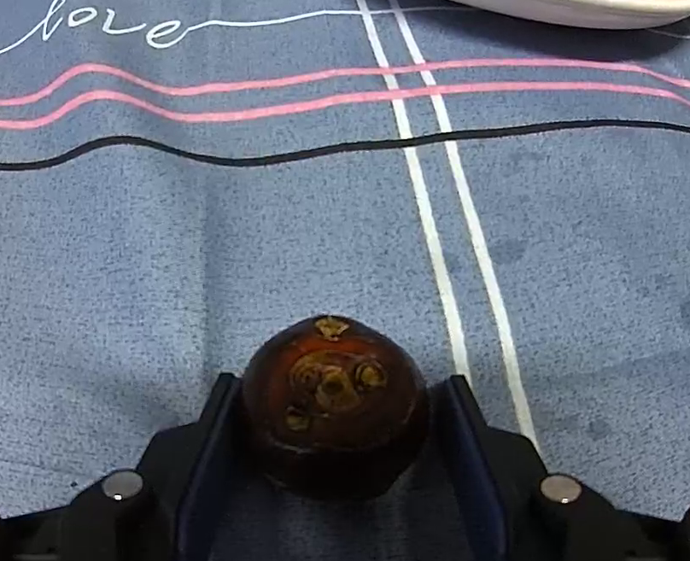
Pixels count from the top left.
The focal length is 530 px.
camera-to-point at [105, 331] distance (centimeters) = 12.5
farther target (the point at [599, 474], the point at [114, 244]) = point at [114, 244]
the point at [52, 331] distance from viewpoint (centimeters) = 12.5
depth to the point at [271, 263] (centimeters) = 14.0
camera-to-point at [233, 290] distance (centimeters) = 13.3
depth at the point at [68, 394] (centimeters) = 11.8
